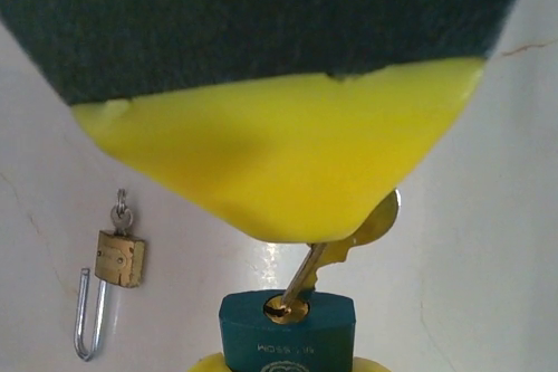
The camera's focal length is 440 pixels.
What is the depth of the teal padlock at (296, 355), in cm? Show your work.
True size ≈ 2.4 cm
Edge pixels: (224, 355), (352, 355)
Size in pixels = 352 - 224 = 128 px
Depth = focal length · true size / size in pixels = 440 · 2.4 / 128 = 8.2 cm
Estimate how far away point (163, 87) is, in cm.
3.6
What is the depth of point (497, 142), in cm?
15.8
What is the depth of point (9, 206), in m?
0.297
